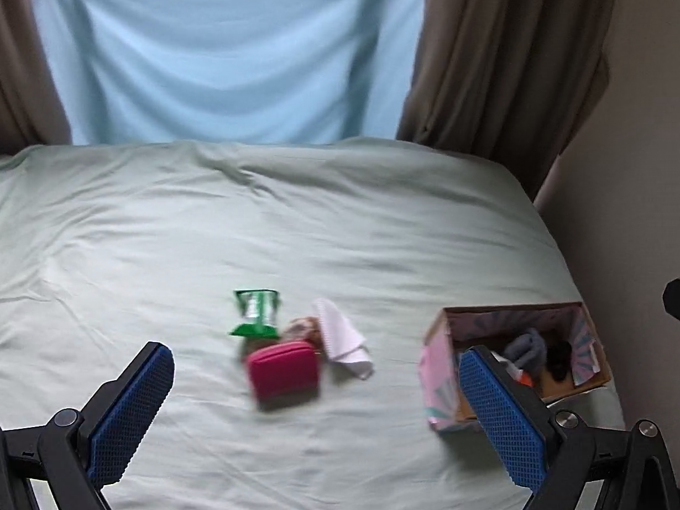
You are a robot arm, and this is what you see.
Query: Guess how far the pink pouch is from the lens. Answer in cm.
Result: 48.6 centimeters
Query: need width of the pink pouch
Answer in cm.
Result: 10.6 centimeters
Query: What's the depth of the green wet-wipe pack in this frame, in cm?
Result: 58.7 centimeters
